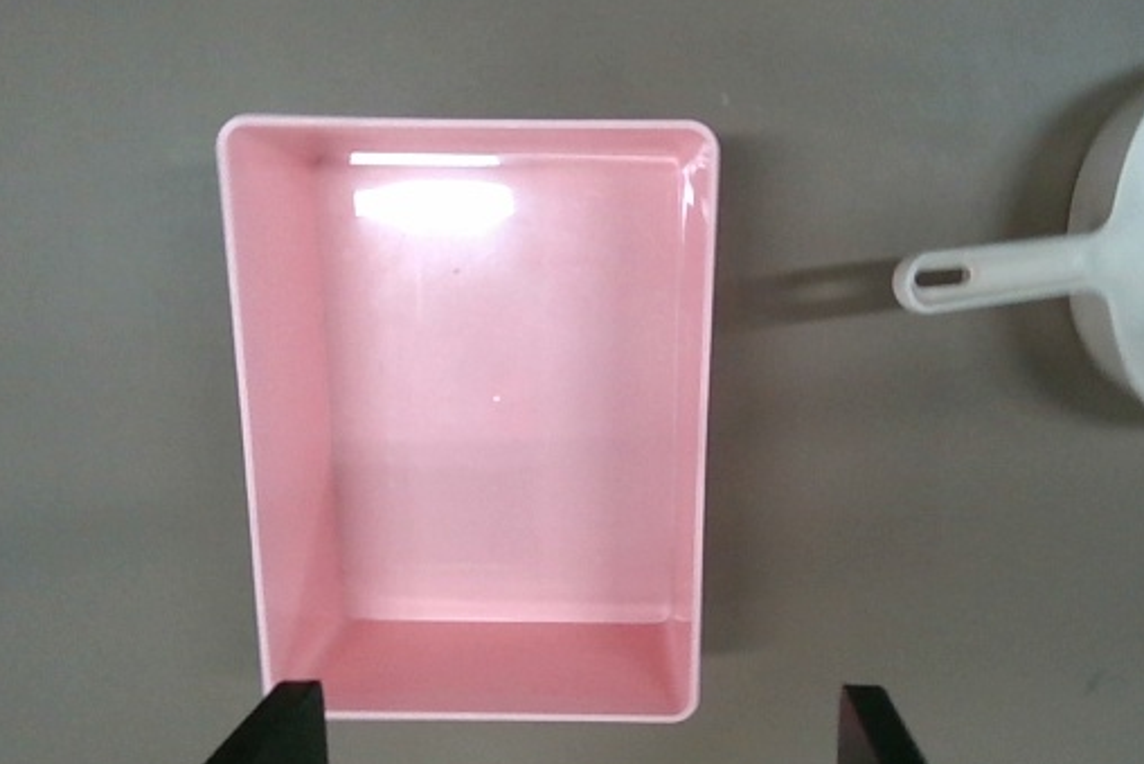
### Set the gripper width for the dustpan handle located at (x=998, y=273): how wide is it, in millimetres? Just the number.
31

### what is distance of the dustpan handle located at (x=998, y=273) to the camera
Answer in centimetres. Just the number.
45.9

